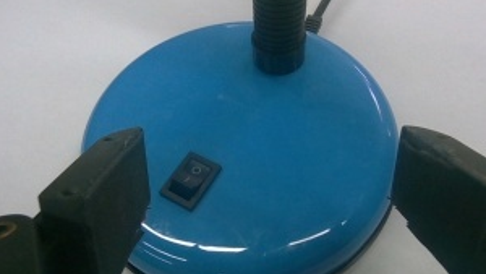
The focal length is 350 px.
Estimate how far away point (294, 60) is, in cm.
15.9
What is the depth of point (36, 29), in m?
0.228
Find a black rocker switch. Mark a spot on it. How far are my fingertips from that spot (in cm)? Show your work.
Where the fingertips would meet: at (273, 172), depth ≈ 11.2 cm
Black rocker switch: at (190, 180), depth ≈ 13.4 cm
Forward = object depth − fingertip depth = 13.4 − 11.2 = 2.2 cm
Right of the fingertips ≈ -3.0 cm
Down from the fingertips ≈ 0.4 cm
Straight-line distance = √(forward² + right² + down²) = √(2.2² + (-3.0)² + 0.4²) = 3.7 cm
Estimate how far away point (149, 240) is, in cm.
12.6
